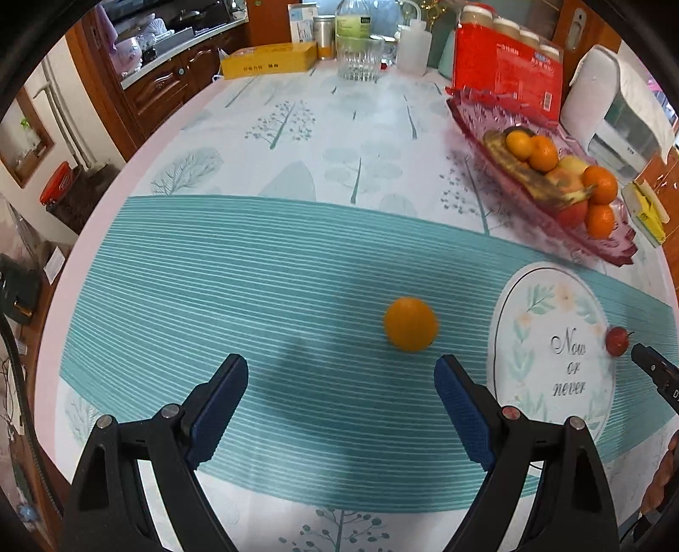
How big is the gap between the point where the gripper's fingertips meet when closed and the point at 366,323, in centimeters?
5.0

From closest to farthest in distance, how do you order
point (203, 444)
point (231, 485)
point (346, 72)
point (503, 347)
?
point (203, 444) < point (231, 485) < point (503, 347) < point (346, 72)

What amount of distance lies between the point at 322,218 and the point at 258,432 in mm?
169

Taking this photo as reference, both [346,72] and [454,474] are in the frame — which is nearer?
[454,474]

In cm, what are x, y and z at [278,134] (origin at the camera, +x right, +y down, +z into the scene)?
(-7.0, -18.1, 26.5)

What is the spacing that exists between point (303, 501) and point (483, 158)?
275 millimetres

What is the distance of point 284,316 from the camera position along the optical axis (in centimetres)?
17.7

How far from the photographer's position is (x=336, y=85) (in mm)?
331

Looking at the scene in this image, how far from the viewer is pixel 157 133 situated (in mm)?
293

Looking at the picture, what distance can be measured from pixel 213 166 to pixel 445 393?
295 millimetres

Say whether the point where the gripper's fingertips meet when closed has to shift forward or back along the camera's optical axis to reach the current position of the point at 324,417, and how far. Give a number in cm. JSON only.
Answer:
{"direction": "forward", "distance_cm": 1.9}

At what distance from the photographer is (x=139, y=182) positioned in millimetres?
243

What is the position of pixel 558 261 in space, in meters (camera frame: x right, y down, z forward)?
(0.232, -0.028, 0.201)

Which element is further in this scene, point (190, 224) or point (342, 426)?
point (190, 224)

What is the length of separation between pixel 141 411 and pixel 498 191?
39.7 cm

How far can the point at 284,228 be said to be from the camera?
0.678 ft

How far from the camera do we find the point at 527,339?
0.170 metres

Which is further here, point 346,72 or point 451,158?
point 346,72

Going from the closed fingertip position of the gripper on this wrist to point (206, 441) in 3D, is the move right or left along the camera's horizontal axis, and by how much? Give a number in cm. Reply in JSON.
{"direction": "left", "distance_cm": 4.2}

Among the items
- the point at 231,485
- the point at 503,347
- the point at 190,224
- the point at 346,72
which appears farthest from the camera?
the point at 346,72

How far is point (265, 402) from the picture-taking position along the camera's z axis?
153 millimetres

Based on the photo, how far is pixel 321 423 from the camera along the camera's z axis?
0.148 meters

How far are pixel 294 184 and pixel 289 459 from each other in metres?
0.225

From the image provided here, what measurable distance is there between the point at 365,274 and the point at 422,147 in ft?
0.598

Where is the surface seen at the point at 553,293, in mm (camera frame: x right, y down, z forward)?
(206, 5, 186)

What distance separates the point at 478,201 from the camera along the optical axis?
22.6 cm

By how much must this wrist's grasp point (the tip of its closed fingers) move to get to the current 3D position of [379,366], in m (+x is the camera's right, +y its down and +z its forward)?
(0.027, 0.016, 0.033)
